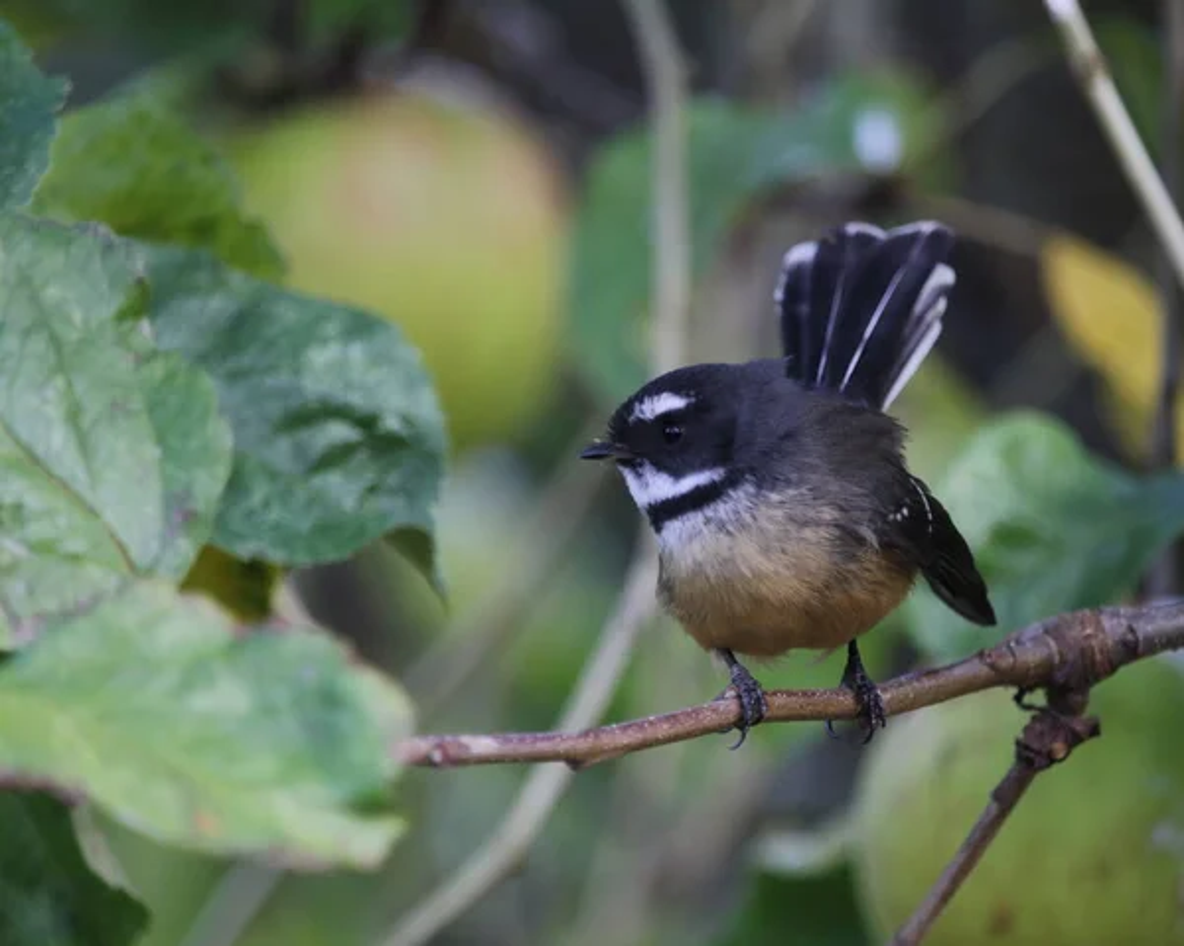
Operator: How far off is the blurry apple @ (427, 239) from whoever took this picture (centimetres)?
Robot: 53.7
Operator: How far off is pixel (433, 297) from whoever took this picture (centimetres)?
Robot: 53.5
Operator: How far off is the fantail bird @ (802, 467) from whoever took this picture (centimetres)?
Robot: 45.6
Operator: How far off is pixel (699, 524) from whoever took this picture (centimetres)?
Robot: 45.6
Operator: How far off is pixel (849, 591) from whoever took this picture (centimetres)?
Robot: 43.8
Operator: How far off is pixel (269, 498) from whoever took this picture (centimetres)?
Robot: 34.8
